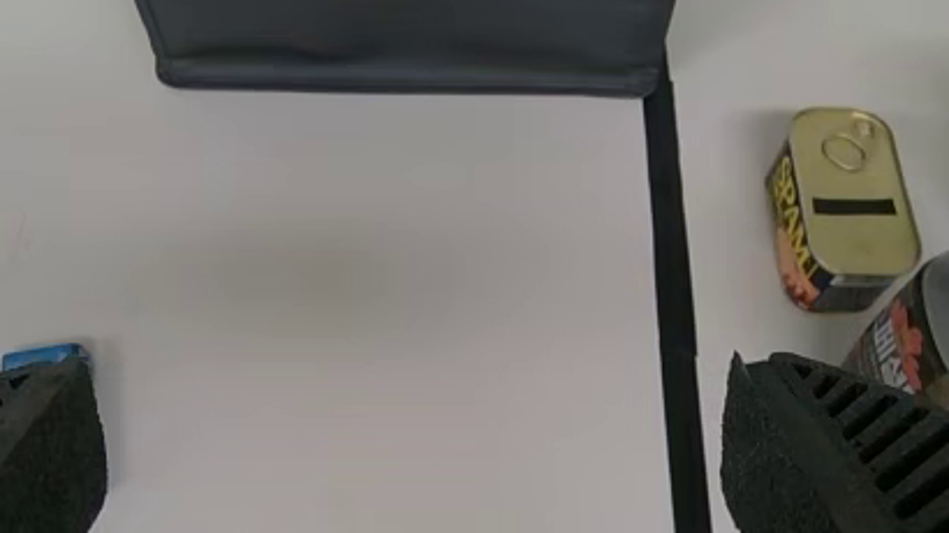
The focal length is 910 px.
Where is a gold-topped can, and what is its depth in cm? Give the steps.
Pixel: (839, 198)
Edge pixels: (824, 109), (857, 308)
Apparent size = sqrt((857 - 824)^2 + (308 - 109)^2) = 202 px
Physical size ≈ 11.0 cm
Depth = focal length * physical size / apparent size = 910 * 11.0 / 202 = 49.6 cm
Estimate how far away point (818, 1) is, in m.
0.577
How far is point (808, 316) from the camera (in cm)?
48.5
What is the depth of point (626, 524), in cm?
43.7
